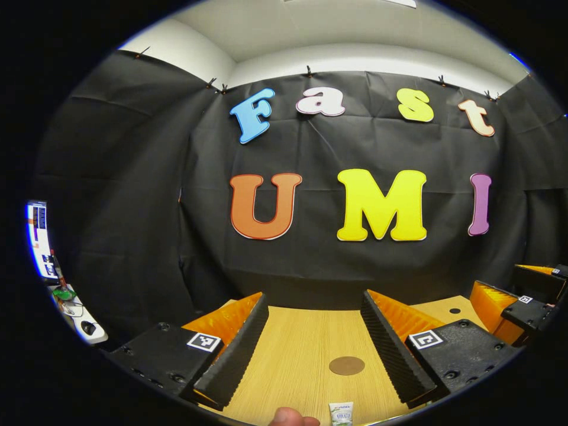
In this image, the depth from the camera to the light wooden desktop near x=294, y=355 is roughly 0.363 m.
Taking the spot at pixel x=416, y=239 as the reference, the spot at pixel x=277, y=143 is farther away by 0.175 m.
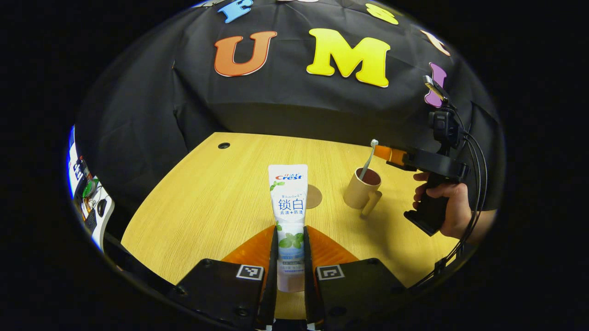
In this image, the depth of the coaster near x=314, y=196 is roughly 0.387 m.
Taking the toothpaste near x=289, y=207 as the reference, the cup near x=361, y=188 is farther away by 0.191 m.
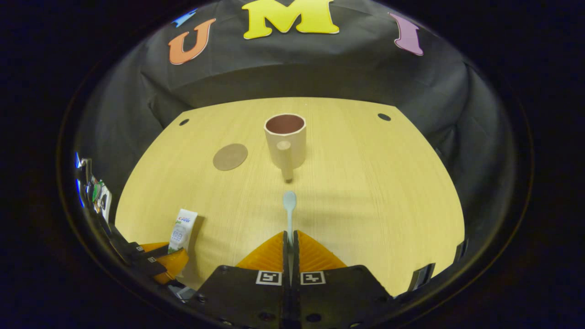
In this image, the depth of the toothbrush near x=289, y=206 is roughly 0.155 m.
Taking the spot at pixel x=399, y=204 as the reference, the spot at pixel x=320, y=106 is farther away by 0.271 m.
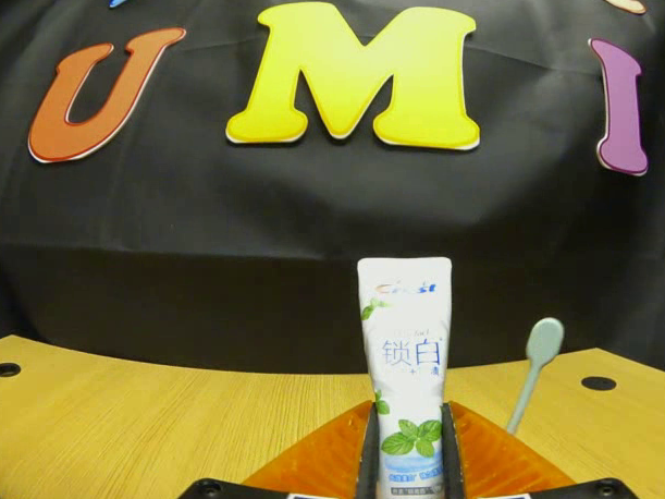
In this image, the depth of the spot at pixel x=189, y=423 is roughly 0.295 m.
